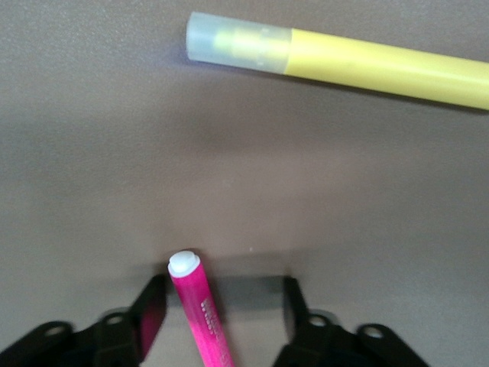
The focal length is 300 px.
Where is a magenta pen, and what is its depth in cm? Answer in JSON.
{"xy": [201, 310], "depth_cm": 14.3}
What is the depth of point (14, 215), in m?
0.136
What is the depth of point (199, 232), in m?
0.140
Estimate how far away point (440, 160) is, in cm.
12.8
